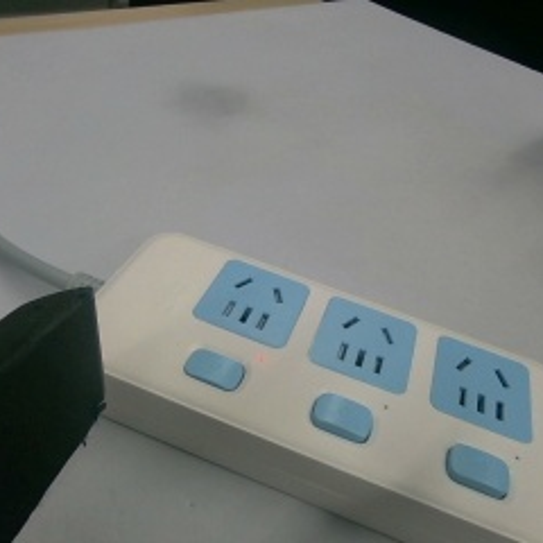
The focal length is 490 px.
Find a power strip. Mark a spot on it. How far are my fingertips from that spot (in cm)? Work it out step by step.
Where the fingertips would meet: pixel (333, 304), depth ≈ 11.4 cm
Power strip: pixel (383, 417), depth ≈ 15.2 cm
Forward = object depth - fingertip depth = 15.2 - 11.4 = 3.8 cm
Right of the fingertips ≈ 1.9 cm
Down from the fingertips ≈ 3.8 cm
Total distance = sqrt(forward^2 + right^2 + down^2) = sqrt(3.8^2 + 1.9^2 + 3.8^2) = 5.7 cm
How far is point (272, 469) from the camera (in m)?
0.149
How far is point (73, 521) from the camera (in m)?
0.143
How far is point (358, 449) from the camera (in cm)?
14.3
